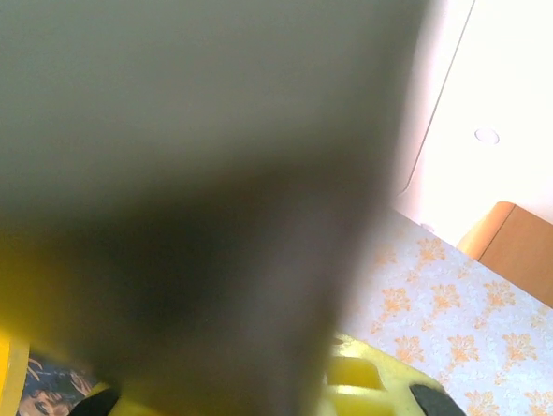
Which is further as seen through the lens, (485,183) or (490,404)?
(485,183)

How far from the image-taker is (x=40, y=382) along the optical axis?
296 millimetres

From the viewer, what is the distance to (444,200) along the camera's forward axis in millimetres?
2689

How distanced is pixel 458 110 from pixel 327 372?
219.9cm

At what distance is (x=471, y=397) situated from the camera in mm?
642

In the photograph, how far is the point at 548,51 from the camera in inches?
57.32

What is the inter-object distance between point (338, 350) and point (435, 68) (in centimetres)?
209.0

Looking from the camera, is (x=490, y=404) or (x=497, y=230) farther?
(x=497, y=230)

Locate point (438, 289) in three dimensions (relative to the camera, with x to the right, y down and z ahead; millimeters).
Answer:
(313, 157, 713)

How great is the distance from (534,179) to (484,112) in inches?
19.42

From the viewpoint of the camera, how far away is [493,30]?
152.8 cm

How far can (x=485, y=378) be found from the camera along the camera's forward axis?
2.126ft

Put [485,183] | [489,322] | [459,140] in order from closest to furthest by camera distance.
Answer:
[489,322] → [459,140] → [485,183]

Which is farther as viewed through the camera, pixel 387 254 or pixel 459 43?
pixel 459 43

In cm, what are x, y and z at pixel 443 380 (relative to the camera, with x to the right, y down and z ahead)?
(30.0, 31.0, 65.9)

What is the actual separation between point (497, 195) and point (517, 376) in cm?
194.4

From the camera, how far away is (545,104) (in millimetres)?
1638

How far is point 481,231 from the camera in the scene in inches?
93.53

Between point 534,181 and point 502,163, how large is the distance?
189 mm

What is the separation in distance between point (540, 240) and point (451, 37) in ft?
4.230

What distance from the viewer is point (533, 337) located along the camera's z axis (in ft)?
2.153

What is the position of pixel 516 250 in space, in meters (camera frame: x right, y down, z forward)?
(1.390, 0.246, 2.129)

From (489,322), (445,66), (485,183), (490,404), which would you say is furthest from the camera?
(485,183)
